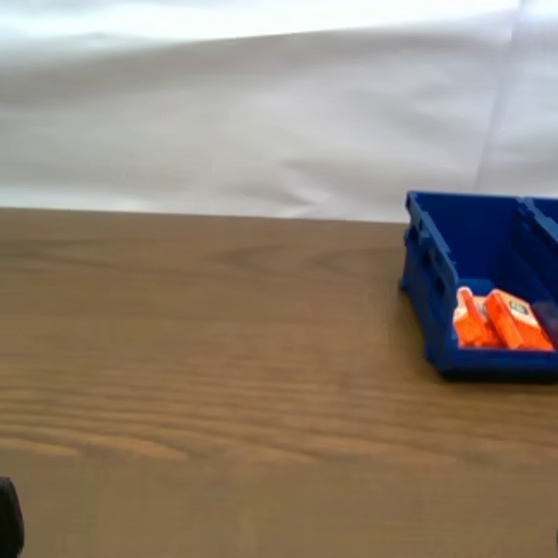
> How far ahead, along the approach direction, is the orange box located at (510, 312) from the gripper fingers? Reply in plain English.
It's 287 millimetres.
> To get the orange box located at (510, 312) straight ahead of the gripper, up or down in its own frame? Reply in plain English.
The gripper should go down.
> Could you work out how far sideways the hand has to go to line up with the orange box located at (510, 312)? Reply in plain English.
From here, 143 millimetres to the right.
